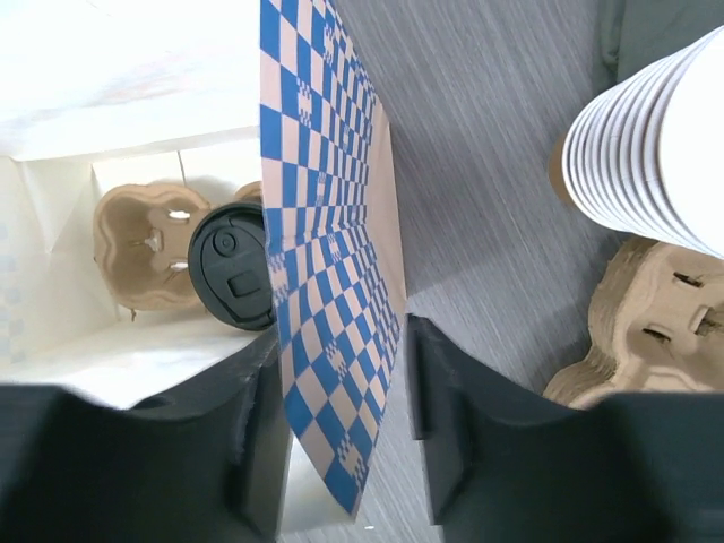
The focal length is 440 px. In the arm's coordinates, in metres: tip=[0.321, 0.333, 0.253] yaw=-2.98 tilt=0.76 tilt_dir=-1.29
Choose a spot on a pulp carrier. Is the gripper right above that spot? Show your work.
Pulp carrier: at (141, 243)
Where the gripper would land: (390, 259)
Gap right in the image ≈ -0.221 m
Gap up in the image ≈ 0.012 m
Image right, in the arm's axes = (cos(yaw), sin(yaw)) = (cos(-2.98), sin(-2.98)) = (-0.987, -0.161)
Image up, in the arm's axes = (-sin(yaw), cos(yaw)) = (0.161, -0.987)
Move = gap right · image right + gap up · image up = -0.221 · (-0.987, -0.161) + 0.012 · (0.161, -0.987) = (0.220, 0.024) m
Goal = tip + move = (0.321, 0.333) + (0.220, 0.024) = (0.541, 0.357) m
Length of the move = √(0.220² + 0.024²) = 0.221 m
Lined up (within 0.02 m)? 0.221 ≥ 0.02, so no
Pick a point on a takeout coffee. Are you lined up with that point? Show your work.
Takeout coffee: at (234, 277)
Where the gripper would land: (390, 259)
Gap right in the image ≈ -0.096 m
Gap up in the image ≈ -0.004 m
Image right, in the arm's axes = (cos(yaw), sin(yaw)) = (cos(-2.98), sin(-2.98)) = (-0.987, -0.161)
Image up, in the arm's axes = (-sin(yaw), cos(yaw)) = (0.161, -0.987)
Move = gap right · image right + gap up · image up = -0.096 · (-0.987, -0.161) + (-0.004) · (0.161, -0.987) = (0.094, 0.019) m
Goal = tip + move = (0.321, 0.333) + (0.094, 0.019) = (0.415, 0.352) m
Length of the move = √(0.094² + 0.019²) = 0.096 m
Lined up (within 0.02 m)? 0.096 ≥ 0.02, so no
